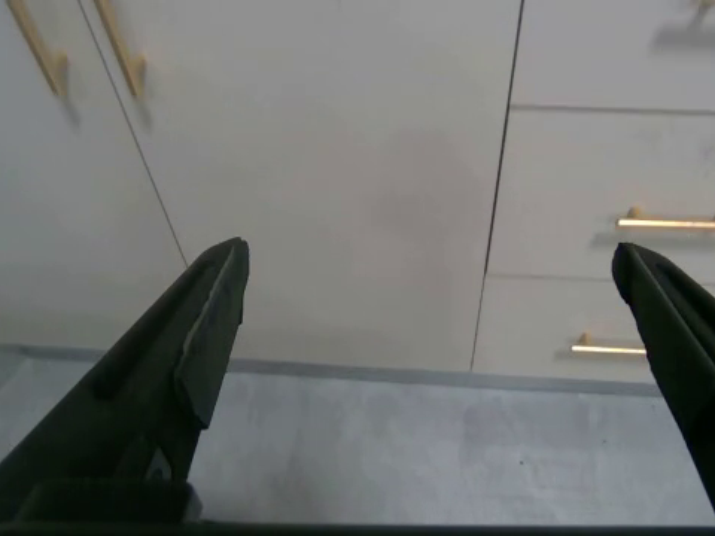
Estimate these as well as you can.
Is it the case that pixel (75, 225) lies farther from the camera than pixel (267, 368)?
a) No
b) Yes

a)

What's the 3D distance pixel (75, 225) to pixel (267, 368)?
a) 75.3 cm
b) 9.1 cm
c) 37.3 cm
d) 18.4 cm

c)

nearer the camera? pixel (404, 369) or pixel (221, 179)
a) pixel (404, 369)
b) pixel (221, 179)

b)

From this vantage point, how far off is pixel (393, 511)?
a) 69.0 cm
b) 49.2 cm

a)

If I'm looking through this camera, how far away is pixel (328, 70)?
a) 45.0 cm
b) 72.3 cm

a)

quick q: pixel (563, 24) under 80 cm from the cam?
a) No
b) Yes

b)

